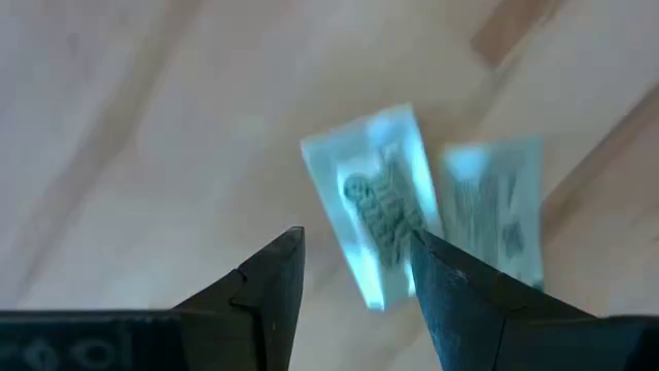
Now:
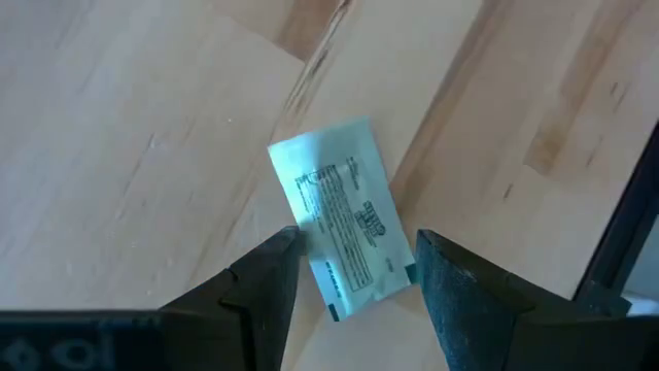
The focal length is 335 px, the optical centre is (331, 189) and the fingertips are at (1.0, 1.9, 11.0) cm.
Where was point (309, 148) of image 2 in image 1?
[479, 161]
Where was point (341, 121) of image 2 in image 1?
[512, 139]
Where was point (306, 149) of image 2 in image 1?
[476, 161]
